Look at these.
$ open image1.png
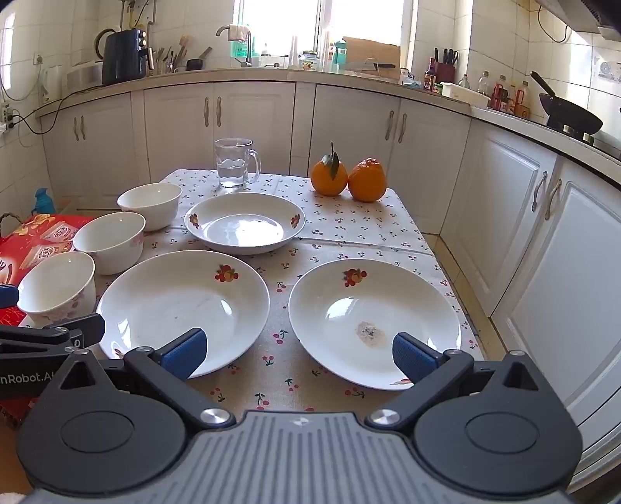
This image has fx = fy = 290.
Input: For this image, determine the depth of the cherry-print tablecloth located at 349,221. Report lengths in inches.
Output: 20.6 inches.
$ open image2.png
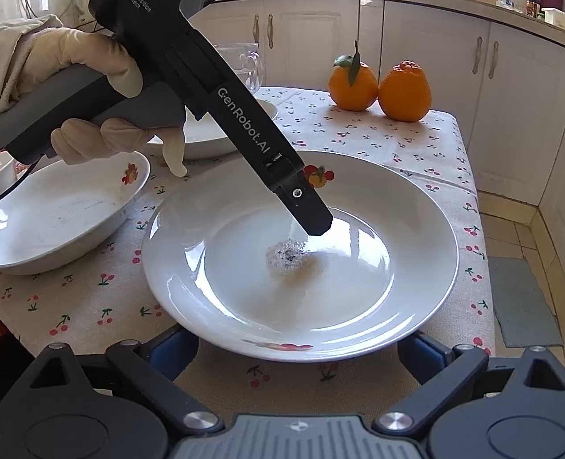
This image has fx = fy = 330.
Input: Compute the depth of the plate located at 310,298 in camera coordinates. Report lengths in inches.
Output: 6.5 inches.
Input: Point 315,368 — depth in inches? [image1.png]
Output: 10.4 inches.
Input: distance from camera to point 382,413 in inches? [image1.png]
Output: 2.3 inches.
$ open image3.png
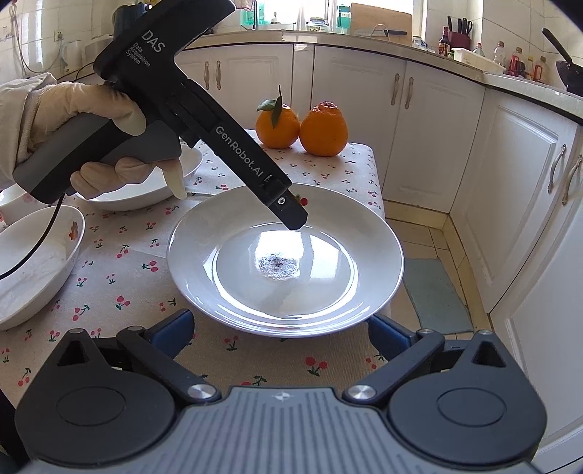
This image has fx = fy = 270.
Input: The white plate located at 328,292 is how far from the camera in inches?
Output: 7.9 inches.
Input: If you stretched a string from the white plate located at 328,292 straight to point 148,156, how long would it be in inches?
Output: 6.4 inches.
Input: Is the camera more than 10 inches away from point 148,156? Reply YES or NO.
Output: NO.
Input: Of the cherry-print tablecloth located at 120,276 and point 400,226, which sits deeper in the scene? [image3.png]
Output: Point 400,226.
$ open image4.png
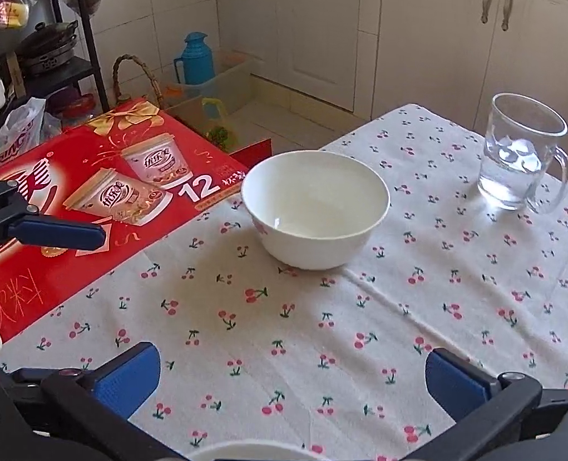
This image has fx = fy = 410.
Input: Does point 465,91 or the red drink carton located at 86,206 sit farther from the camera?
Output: Point 465,91.
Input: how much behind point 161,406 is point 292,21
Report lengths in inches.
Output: 47.7 inches.
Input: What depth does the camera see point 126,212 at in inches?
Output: 17.2 inches.
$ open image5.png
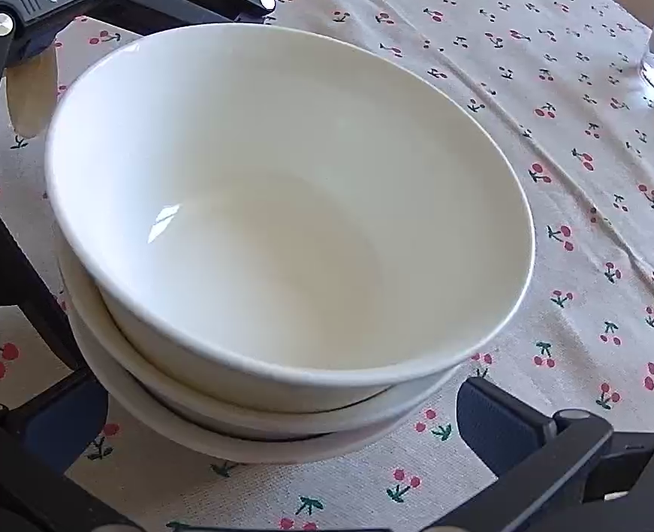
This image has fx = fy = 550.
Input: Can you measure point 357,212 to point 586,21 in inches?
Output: 16.1 inches.
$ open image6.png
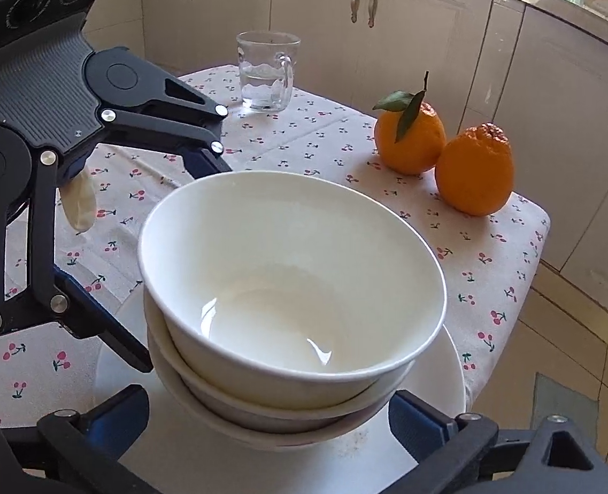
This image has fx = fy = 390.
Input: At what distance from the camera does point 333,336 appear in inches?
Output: 5.8 inches.
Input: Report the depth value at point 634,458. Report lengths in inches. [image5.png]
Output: 3.2 inches.
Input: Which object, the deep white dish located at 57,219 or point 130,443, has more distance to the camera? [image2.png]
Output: The deep white dish located at 57,219.
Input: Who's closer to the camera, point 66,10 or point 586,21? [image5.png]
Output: Point 66,10.
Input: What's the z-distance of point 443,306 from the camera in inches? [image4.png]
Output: 11.9 inches.
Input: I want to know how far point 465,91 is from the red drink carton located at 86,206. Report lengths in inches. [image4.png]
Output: 43.0 inches.
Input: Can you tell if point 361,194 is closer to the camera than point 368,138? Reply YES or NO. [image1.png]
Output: YES.
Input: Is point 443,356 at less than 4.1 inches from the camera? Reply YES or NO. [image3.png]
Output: YES.
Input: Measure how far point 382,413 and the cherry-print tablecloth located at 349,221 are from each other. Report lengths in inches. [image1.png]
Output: 19.1 inches.
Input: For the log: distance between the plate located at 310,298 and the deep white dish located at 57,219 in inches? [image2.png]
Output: 9.8 inches.
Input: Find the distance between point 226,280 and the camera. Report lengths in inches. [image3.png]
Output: 8.2 inches.
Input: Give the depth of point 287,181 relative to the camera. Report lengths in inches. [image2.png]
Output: 6.2 inches.
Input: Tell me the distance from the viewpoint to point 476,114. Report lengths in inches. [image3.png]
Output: 33.8 inches.
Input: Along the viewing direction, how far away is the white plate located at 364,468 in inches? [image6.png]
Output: 7.2 inches.
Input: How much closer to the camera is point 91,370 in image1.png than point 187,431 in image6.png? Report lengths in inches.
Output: 4.9 inches.
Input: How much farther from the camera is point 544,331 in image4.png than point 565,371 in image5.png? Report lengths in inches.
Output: 2.5 inches.
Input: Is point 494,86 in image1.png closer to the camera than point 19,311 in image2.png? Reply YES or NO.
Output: NO.
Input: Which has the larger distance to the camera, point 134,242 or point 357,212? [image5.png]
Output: Point 357,212.
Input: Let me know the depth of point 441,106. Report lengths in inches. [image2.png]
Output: 42.6 inches.
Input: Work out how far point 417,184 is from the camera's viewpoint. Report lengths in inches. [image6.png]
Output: 16.5 inches.
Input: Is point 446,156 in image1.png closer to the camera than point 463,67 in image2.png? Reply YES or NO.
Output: NO.
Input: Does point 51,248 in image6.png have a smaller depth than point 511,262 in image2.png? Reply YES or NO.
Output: YES.
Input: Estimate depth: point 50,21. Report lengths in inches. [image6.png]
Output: 5.6 inches.
